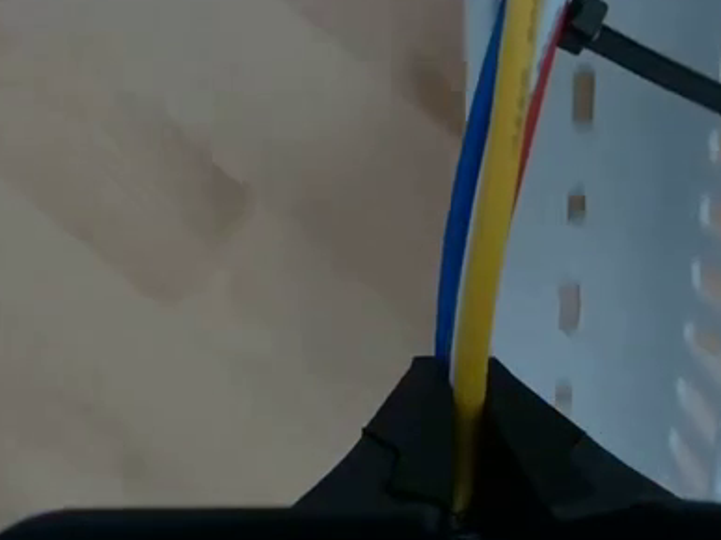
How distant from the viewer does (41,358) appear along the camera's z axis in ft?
0.614

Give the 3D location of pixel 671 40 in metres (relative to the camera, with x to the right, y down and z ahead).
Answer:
(0.069, -0.051, 0.133)

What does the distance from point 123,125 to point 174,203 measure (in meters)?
0.023

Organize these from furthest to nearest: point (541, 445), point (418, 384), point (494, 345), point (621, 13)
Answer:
point (494, 345)
point (621, 13)
point (418, 384)
point (541, 445)

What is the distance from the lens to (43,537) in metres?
0.038

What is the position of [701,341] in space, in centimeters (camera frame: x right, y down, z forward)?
(8.6, 1.8, 15.0)

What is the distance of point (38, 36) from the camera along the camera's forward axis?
0.156 metres

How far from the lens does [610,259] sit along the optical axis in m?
0.150

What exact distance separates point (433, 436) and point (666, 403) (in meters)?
0.111

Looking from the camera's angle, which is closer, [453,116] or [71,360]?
[453,116]

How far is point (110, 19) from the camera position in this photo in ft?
0.498

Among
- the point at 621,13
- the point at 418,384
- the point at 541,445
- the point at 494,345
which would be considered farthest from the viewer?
the point at 494,345

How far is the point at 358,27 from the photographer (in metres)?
0.140

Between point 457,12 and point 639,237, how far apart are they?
6.9 centimetres

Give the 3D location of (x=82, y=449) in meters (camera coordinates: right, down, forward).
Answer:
(-0.087, 0.057, 0.196)

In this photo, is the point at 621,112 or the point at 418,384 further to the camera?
the point at 621,112

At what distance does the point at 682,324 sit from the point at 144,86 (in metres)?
0.147

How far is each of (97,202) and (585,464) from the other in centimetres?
14.4

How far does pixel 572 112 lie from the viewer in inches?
5.58

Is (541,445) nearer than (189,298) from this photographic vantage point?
Yes

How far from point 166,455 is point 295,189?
0.095 m

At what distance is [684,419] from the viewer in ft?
0.515

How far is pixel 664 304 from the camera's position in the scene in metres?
0.150
